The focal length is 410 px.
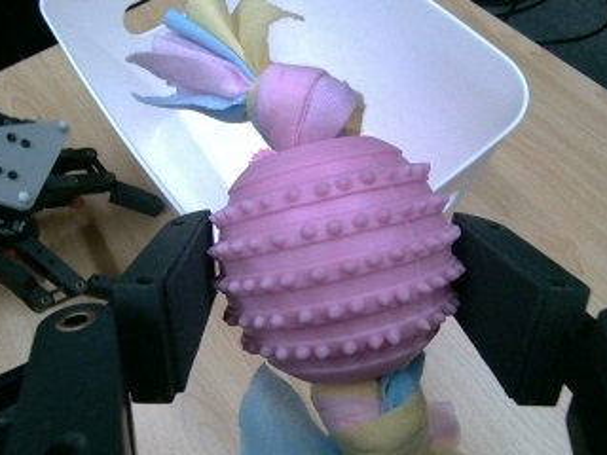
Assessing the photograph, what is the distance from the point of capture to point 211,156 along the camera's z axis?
368 millimetres

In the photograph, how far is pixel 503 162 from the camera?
363 millimetres

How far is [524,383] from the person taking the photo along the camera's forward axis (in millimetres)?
76

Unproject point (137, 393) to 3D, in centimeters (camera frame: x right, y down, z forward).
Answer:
(-3.0, 3.0, 7.3)

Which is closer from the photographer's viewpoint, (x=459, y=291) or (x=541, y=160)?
(x=459, y=291)

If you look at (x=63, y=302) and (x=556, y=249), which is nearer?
(x=63, y=302)

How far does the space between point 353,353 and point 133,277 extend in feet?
0.14

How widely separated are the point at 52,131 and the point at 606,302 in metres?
0.39

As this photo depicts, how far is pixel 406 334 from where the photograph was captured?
0.08 m

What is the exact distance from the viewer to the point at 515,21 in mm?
1391

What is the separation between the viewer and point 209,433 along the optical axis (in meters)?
0.27

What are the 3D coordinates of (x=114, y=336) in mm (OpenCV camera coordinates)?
(-29, 17, 63)

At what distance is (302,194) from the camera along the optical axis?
0.08 meters

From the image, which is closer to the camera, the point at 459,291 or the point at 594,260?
the point at 459,291

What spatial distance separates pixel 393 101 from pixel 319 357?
10.40 inches

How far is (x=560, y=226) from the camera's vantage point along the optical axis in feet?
1.10

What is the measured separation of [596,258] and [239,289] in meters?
0.34

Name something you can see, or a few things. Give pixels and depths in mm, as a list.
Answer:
- pink knobbed ball toy (332, 256): 76 mm
